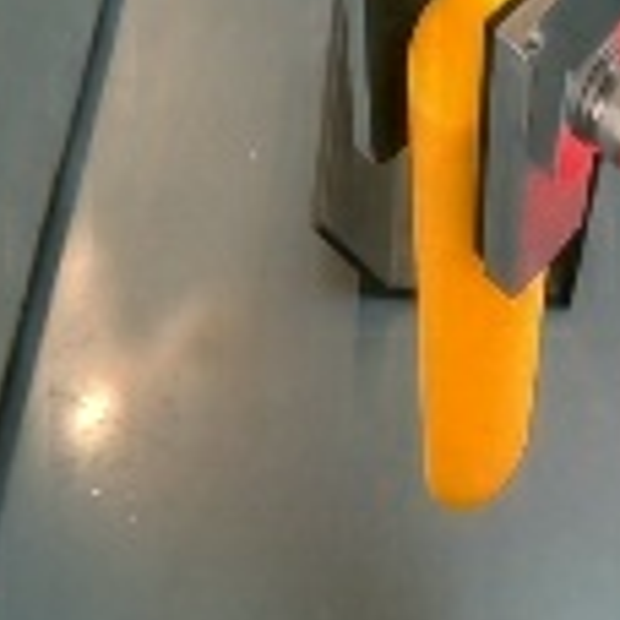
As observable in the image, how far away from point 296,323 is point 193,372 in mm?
44

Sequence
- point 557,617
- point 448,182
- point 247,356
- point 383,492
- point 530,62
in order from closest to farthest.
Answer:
point 530,62
point 448,182
point 557,617
point 383,492
point 247,356

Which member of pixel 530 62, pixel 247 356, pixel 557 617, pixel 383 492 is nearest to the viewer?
pixel 530 62

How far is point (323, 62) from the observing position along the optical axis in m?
0.417

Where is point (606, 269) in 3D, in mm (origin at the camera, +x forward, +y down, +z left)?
(351, -13, -127)

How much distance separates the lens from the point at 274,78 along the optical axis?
1.361ft

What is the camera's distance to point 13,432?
0.347 meters

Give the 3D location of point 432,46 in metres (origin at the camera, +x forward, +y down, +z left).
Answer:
(0.147, -0.034, -0.021)

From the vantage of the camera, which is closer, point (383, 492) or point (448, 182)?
point (448, 182)

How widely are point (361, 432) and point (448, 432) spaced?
0.127 meters

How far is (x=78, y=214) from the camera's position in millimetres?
390

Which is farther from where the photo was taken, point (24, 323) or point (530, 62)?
point (24, 323)

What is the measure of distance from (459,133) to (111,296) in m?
0.253

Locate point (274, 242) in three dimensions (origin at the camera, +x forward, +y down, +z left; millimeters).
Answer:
(374, -22, 14)

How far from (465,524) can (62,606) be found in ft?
0.481

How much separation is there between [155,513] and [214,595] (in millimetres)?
35

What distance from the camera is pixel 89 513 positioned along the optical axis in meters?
0.329

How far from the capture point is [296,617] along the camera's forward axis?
304mm

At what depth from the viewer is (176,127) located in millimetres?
407

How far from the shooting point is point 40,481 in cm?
33.7

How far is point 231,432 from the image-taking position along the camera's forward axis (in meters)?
0.337

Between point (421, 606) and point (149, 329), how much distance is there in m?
0.142
